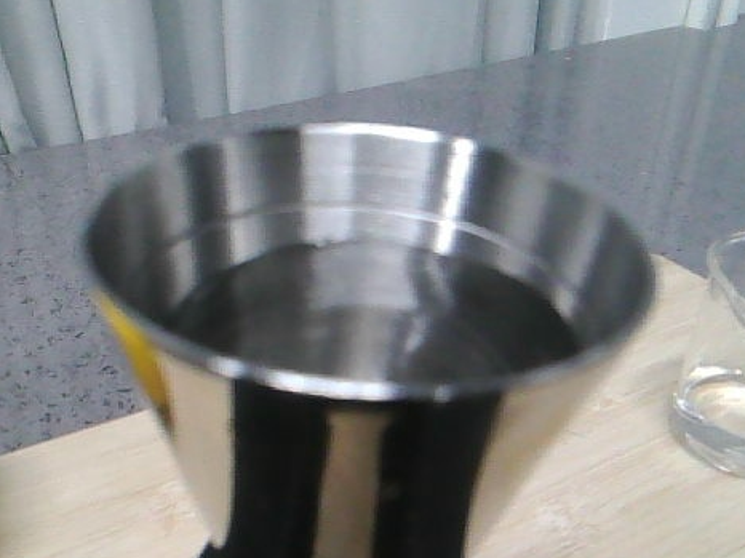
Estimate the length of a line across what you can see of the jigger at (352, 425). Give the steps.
True size ≈ 4.1 cm
Endpoints: (89, 264), (497, 514)
Size in the image = √((497 - 89)² + (514 - 264)²) = 479 px
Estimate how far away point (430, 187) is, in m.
0.093
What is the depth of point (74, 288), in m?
0.372
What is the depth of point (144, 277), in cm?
8.3
